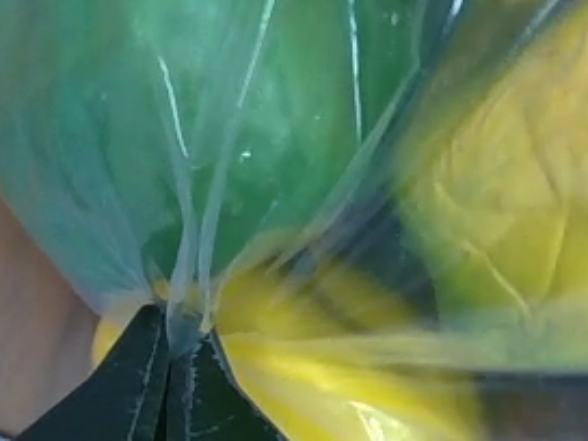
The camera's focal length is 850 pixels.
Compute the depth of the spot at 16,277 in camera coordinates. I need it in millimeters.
197
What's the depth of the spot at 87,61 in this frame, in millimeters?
150
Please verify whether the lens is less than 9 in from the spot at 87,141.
yes
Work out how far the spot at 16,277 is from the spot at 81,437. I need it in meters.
0.118
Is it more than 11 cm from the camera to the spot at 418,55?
yes
